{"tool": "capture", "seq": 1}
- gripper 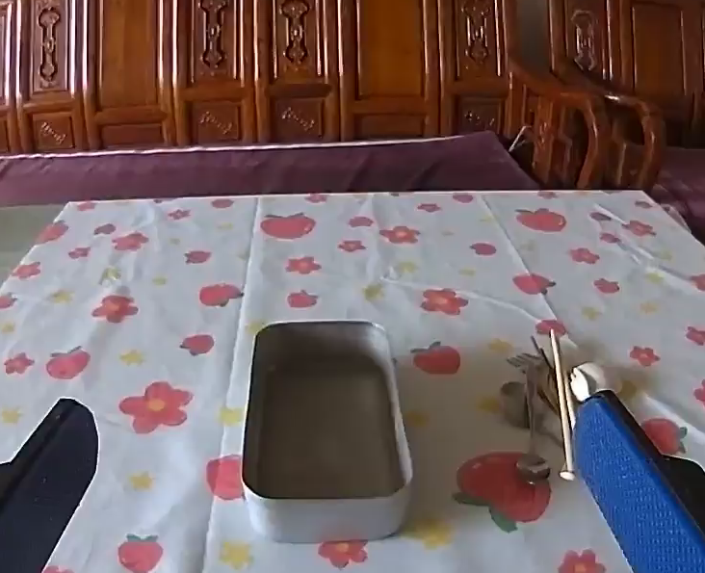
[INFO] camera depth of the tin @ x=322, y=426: 515 millimeters.
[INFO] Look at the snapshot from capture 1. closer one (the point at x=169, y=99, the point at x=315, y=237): The point at x=315, y=237.
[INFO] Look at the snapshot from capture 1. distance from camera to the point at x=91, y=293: 688 millimeters.
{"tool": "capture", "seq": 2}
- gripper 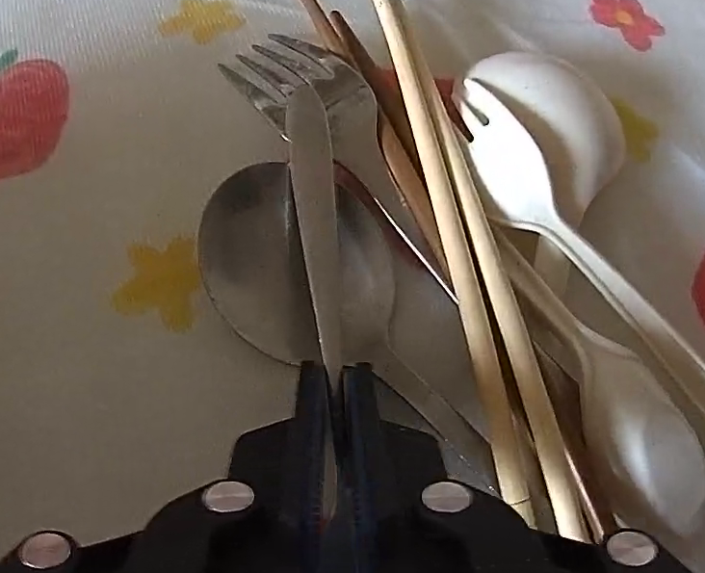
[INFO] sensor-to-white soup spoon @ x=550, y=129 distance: 139 millimeters.
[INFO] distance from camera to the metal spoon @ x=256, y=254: 132 millimeters.
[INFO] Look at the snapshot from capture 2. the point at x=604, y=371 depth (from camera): 124 millimeters.
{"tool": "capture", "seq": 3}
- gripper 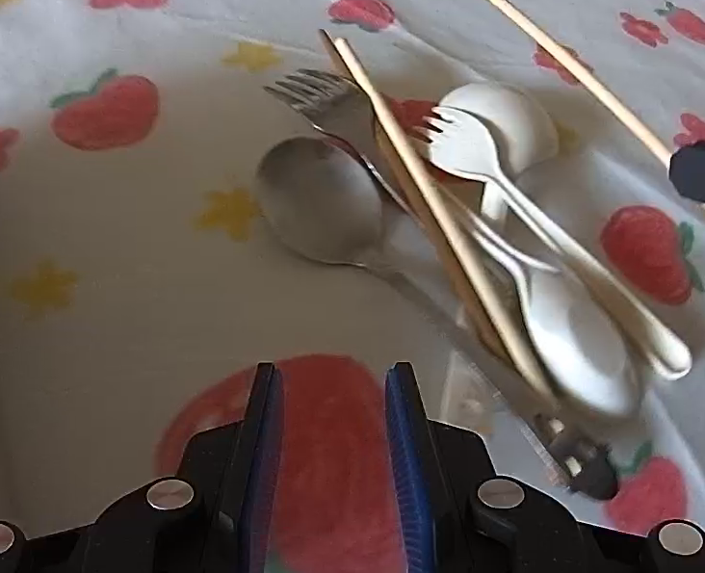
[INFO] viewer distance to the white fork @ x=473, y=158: 211 millimeters.
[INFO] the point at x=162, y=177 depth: 216 millimeters.
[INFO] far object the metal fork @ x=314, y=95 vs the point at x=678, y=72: The point at x=678, y=72.
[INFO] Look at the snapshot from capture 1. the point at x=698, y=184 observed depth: 1244 millimeters.
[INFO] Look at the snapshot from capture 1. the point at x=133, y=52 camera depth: 1428 millimeters.
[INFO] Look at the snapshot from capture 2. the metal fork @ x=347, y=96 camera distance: 147 millimeters.
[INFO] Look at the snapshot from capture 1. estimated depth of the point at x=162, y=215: 872 millimeters.
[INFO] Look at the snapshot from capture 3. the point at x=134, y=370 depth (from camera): 175 millimeters.
